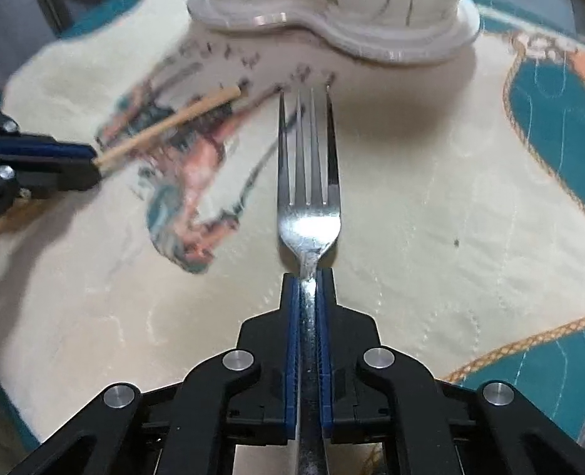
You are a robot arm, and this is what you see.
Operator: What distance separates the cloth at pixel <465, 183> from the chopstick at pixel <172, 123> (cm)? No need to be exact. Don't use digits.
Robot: Fifteen centimetres
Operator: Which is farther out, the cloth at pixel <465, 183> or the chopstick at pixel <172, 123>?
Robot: The chopstick
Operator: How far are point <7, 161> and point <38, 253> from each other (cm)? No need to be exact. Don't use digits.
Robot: Five centimetres
